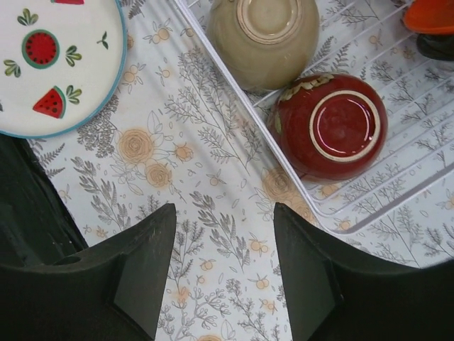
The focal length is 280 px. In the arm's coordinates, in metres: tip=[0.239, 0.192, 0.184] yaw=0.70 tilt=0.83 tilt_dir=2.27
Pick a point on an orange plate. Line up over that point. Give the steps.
Orange plate: pixel (429, 17)
Spot straight below the gripper: (226, 183)
Gap right in the picture ~ 0.170 m
Gap up in the picture ~ 0.144 m
Picture right, in the arm's axes = (cos(yaw), sin(yaw)) = (cos(0.70), sin(0.70)) = (0.765, 0.644)
Picture up, in the arm's axes = (-sin(yaw), cos(yaw)) = (-0.644, 0.765)
Move = gap right * picture right + gap up * picture up = 0.170 * (0.765, 0.644) + 0.144 * (-0.644, 0.765) = (0.037, 0.220) m
New position = tip + move = (0.239, 0.192) + (0.037, 0.220) = (0.276, 0.412) m
Distance to move = sqrt(0.037**2 + 0.220**2) = 0.223 m
Lined up before the move (within 0.02 m)? 0.223 >= 0.02, so no
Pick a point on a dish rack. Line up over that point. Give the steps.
Dish rack: pixel (413, 84)
Spot straight below the gripper: (226, 183)
Gap right in the picture ~ 0.210 m
Gap up in the picture ~ 0.111 m
Picture right, in the arm's axes = (cos(yaw), sin(yaw)) = (cos(0.70), sin(0.70)) = (0.765, 0.644)
Picture up, in the arm's axes = (-sin(yaw), cos(yaw)) = (-0.644, 0.765)
Move = gap right * picture right + gap up * picture up = 0.210 * (0.765, 0.644) + 0.111 * (-0.644, 0.765) = (0.089, 0.220) m
New position = tip + move = (0.239, 0.192) + (0.089, 0.220) = (0.328, 0.412) m
Distance to move = sqrt(0.089**2 + 0.220**2) = 0.237 m
Lined up before the move (within 0.02 m)? 0.237 >= 0.02, so no
